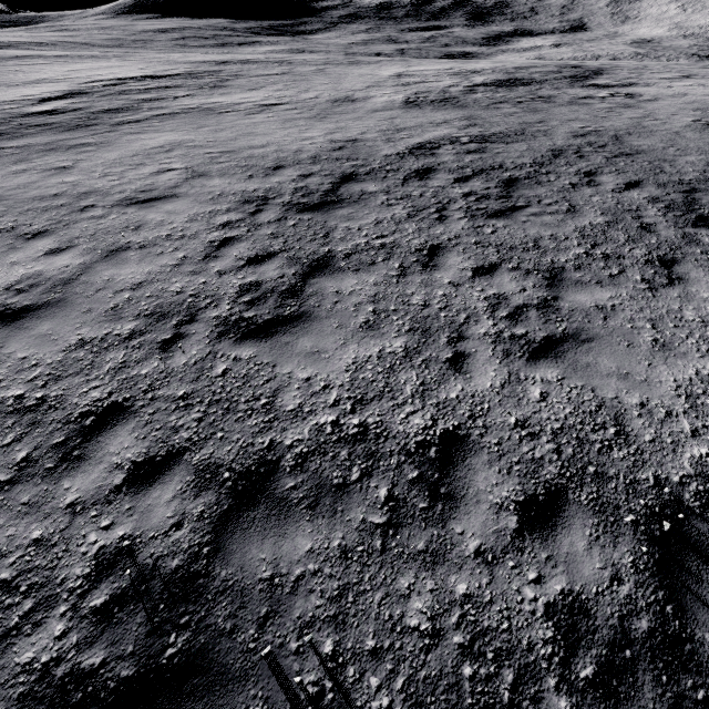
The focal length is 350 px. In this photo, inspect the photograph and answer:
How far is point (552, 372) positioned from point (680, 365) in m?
1.74

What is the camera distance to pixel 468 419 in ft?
13.8

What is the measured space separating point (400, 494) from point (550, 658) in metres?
1.69

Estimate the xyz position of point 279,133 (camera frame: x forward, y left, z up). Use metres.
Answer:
(12.39, 2.61, 7.72)

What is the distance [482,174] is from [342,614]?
9975mm

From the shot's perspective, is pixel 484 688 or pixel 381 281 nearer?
pixel 484 688

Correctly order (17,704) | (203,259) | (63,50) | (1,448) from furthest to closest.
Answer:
(63,50) > (203,259) > (1,448) > (17,704)

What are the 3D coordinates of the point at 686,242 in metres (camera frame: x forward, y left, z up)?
(6.85, -6.41, 2.17)

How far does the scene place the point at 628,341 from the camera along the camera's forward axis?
198 inches

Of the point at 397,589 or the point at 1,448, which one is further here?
the point at 1,448

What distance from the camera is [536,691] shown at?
8.96 feet

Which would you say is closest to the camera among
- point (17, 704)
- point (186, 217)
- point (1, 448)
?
point (17, 704)

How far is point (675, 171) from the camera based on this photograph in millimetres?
9273

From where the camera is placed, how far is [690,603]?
3.04 m

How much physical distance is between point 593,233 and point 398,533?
708 cm

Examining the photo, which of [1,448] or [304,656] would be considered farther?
[1,448]

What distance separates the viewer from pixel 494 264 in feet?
21.0

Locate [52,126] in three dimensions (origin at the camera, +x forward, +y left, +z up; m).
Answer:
(13.97, 11.90, 8.97)

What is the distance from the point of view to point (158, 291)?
6039 millimetres

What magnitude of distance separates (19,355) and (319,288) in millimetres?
4464

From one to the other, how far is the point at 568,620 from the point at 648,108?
19688mm

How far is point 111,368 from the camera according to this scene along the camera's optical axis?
488 centimetres

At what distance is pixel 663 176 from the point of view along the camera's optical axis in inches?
356
